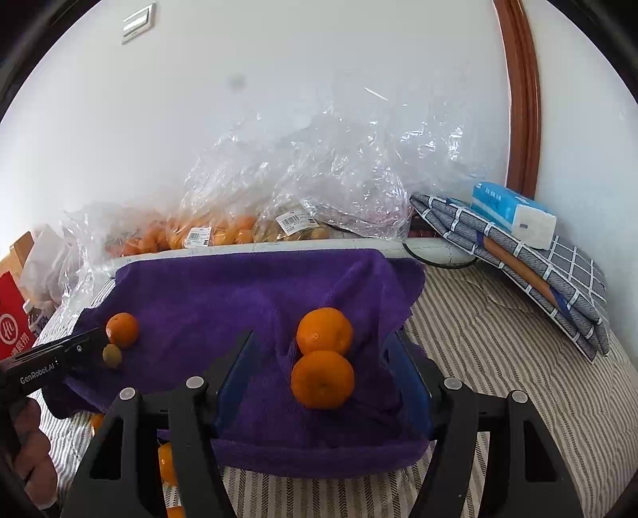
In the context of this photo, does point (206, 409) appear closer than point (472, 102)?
Yes

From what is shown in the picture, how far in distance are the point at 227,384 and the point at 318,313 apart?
116 millimetres

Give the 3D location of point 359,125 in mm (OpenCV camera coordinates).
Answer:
(48, -193, 283)

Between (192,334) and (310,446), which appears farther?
(192,334)

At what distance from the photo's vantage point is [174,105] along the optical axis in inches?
11.49

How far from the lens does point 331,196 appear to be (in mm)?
322

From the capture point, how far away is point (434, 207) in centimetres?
29.5

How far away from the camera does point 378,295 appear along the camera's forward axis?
0.232 meters

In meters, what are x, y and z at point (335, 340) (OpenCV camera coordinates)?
(0.009, 0.051, 0.175)

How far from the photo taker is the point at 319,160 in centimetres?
33.4

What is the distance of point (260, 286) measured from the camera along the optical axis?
0.276 m

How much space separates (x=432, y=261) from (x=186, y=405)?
0.976 feet

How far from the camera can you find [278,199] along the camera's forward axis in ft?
1.125

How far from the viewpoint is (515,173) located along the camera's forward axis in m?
0.400

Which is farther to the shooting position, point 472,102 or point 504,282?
point 472,102

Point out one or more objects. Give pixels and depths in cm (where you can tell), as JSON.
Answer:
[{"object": "small fruit", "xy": [112, 356]}, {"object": "quilt", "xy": [499, 359], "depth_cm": 17.4}, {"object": "mandarin", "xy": [123, 330], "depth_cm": 19.2}, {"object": "tissue pack", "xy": [514, 215], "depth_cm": 25.3}]

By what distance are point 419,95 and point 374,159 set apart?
0.681 ft

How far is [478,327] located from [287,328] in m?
0.191
